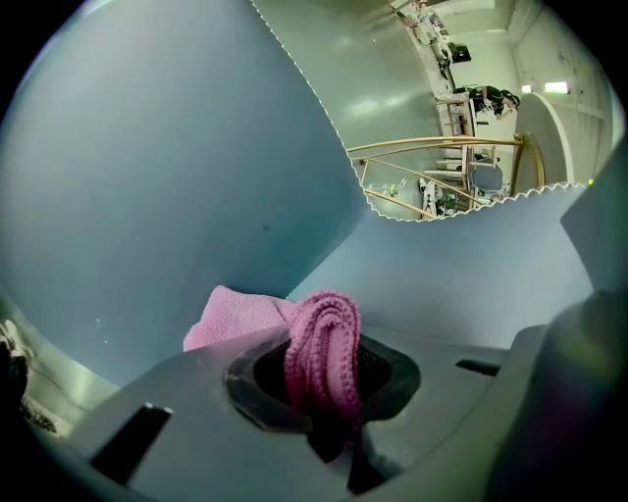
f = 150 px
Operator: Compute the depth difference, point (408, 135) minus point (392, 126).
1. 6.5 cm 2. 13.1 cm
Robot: 2. 13.1 cm
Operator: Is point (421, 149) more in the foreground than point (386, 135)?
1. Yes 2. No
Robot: 2. No
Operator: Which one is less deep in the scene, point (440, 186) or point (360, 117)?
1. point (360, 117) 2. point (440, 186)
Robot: 1. point (360, 117)
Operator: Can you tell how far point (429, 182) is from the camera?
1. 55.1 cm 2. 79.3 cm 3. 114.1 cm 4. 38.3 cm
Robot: 3. 114.1 cm
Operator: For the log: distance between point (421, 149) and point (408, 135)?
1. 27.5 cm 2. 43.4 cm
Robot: 1. 27.5 cm
